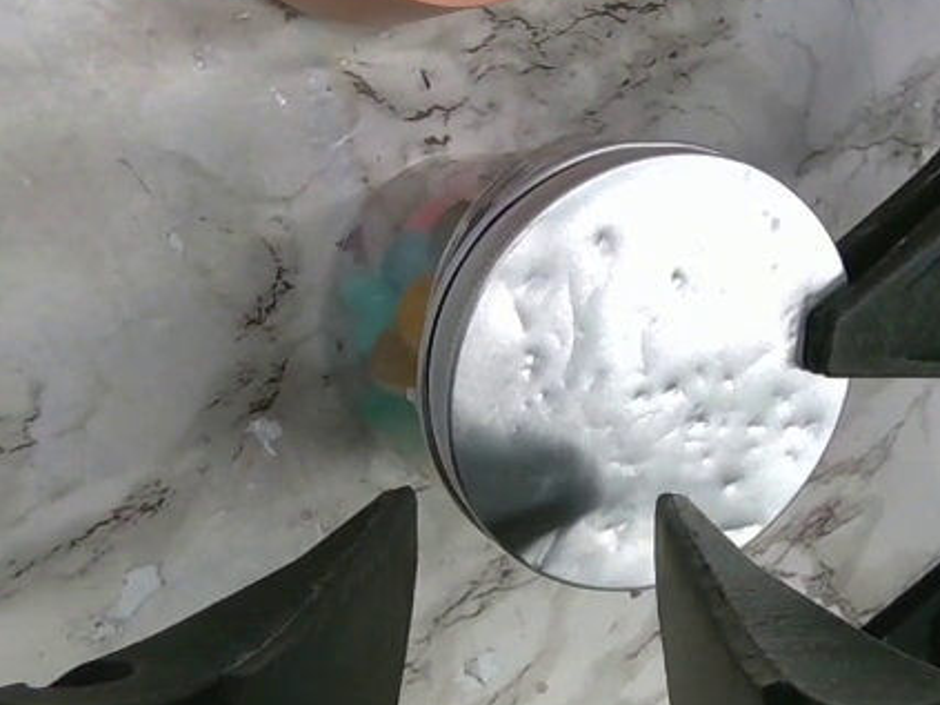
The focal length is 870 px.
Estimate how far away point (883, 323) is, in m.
0.162
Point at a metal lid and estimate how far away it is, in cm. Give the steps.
Location: (614, 348)
Edges: (634, 147), (634, 588)
Apparent size = 588 − 147 = 441 px
Actual size ≈ 8.0 cm
Distance = focal length × actual size / apparent size = 870 × 8.0 / 441 = 15.8 cm
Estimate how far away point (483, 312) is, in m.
0.137
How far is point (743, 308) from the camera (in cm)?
15.7
